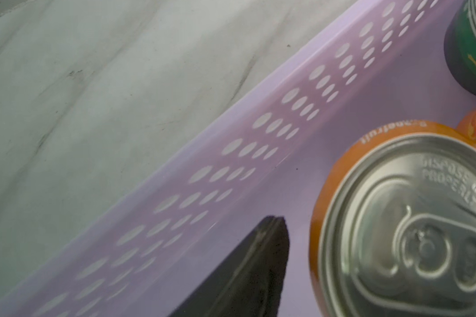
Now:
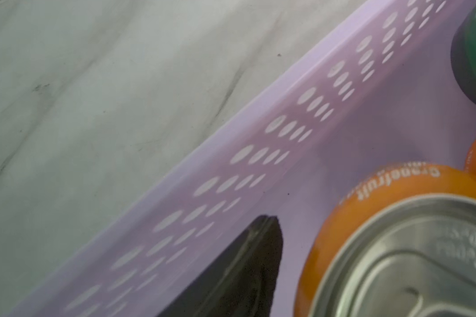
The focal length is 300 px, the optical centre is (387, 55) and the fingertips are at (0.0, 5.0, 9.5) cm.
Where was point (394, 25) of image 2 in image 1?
[392, 15]
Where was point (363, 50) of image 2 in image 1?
[365, 35]
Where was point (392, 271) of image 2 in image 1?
[386, 191]
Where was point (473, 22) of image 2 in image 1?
[462, 13]
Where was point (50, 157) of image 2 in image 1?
[83, 134]
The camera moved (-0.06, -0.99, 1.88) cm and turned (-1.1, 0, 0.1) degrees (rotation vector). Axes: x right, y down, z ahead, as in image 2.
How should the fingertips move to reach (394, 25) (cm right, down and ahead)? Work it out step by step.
Match in image 1: (392, 15)
Lens distortion: small
Without the rotation = (392, 15) rotated by (1.1, 0, -0.1) degrees = (392, 9)
Shift in y = 9 - 25 = -16 px
Pixels from centre = 9 - 55 = -46 px
Depth = (focal length * move down - pixels from centre * move ahead) / shift = (300 * (-0.99) - (-46) * 1.88) / (-16) = (-297 - (-86.48)) / (-16) = -210.52 / (-16) = 13.2 cm
Right of the camera = (x - centre x) * depth / focal length = (394 - 387) * 13.2 / 300 = 0.3 cm
Down from the camera = (y - centre y) * depth / focal length = (25 - 55) * 13.2 / 300 = -1.3 cm
Offset = (right, down, depth) - fingertips = (0.3, -1.3, 13.2) - (0.0, 5.0, 9.5) = (0.3, -6.3, 3.7) cm
If I closed now, would that point be between the fingertips? no
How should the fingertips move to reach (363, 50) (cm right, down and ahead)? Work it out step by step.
Match in image 1: (365, 35)
Lens distortion: small
Without the rotation = (365, 35) rotated by (1.1, 0, -0.1) degrees = (365, 29)
Shift in y = 29 - 50 = -21 px
Pixels from centre = 29 - 55 = -26 px
Depth = (focal length * move down - pixels from centre * move ahead) / shift = (300 * (-0.99) - (-26) * 1.88) / (-21) = (-297 - (-48.88)) / (-21) = -248.12 / (-21) = 11.8 cm
Right of the camera = (x - centre x) * depth / focal length = (363 - 387) * 11.8 / 300 = -0.9 cm
Down from the camera = (y - centre y) * depth / focal length = (50 - 55) * 11.8 / 300 = -0.2 cm
Offset = (right, down, depth) - fingertips = (-0.9, -0.2, 11.8) - (0.0, 5.0, 9.5) = (-0.9, -5.2, 2.3) cm
If I closed now, would that point be between the fingertips? no
